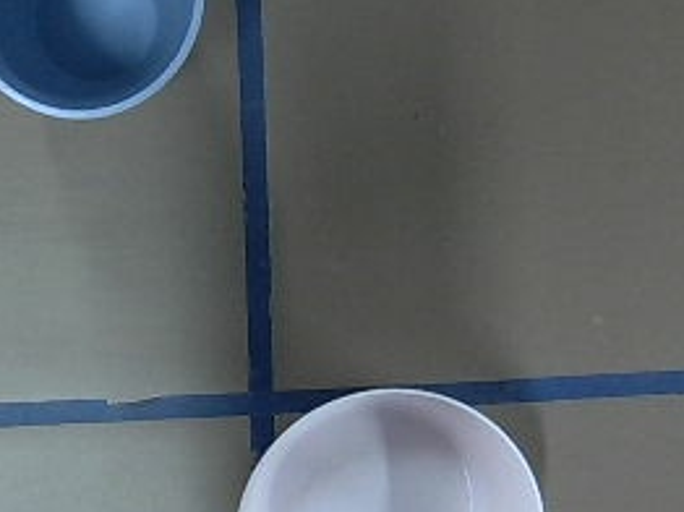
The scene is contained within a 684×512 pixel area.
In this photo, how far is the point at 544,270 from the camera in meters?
0.51

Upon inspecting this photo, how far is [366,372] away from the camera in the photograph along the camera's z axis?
1.651 feet

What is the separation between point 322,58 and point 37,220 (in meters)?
0.13

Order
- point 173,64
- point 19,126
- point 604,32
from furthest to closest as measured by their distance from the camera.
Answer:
1. point 604,32
2. point 19,126
3. point 173,64

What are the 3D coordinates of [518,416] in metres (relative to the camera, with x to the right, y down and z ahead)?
(0.072, 0.067, 0.514)

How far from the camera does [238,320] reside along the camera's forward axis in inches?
19.43

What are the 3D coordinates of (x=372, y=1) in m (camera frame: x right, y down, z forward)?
(0.011, -0.099, 0.490)

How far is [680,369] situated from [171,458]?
0.21 m

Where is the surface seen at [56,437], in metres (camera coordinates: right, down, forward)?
(-0.117, 0.074, 0.486)

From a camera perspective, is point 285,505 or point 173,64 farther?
point 285,505

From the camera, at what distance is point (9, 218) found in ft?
1.56

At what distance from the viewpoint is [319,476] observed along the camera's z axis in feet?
1.65

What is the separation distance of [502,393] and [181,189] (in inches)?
6.19

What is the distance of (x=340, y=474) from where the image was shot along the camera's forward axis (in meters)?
0.50

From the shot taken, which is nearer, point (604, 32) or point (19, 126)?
point (19, 126)

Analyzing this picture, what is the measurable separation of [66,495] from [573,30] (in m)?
0.28

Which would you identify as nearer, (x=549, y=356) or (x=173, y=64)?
(x=173, y=64)

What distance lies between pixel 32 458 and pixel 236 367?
3.65 inches

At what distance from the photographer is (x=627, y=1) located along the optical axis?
1.658 ft

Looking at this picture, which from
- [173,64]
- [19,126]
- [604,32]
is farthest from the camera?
[604,32]

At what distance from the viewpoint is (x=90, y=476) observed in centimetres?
48.9

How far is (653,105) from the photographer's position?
51.1 cm

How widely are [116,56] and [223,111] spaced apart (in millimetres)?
47
